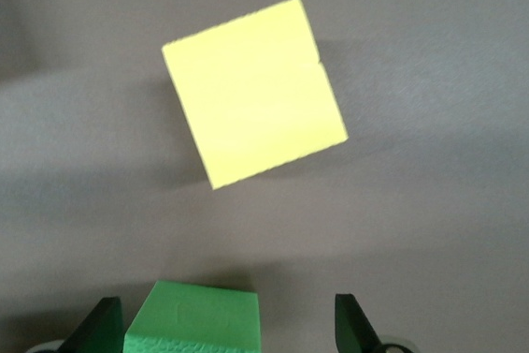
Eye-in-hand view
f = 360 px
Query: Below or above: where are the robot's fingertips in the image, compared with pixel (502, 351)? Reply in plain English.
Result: In the image, the robot's fingertips are above pixel (502, 351).
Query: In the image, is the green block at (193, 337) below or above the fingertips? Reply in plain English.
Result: In the image, the green block at (193, 337) is below the fingertips.
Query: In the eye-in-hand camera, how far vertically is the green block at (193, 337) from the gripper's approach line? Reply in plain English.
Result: A correction of 1.4 centimetres down.
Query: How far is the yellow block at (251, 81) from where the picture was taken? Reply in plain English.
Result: I'd say 14.9 centimetres.
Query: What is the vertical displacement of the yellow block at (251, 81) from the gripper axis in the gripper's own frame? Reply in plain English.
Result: Looks like 9.7 centimetres up.
